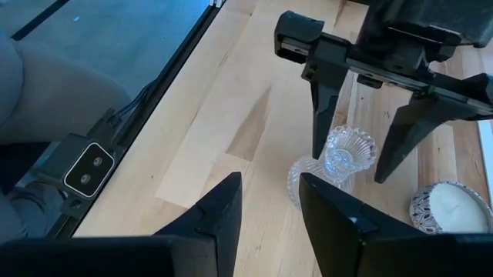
(1) What offset, measured in the gripper's frame, separates the fingertips from the round patterned candle holder at (424, 218)? A rough figure will do. Tell me briefly.
Solution: That's 6 inches right, 4 inches down and 4 inches forward.
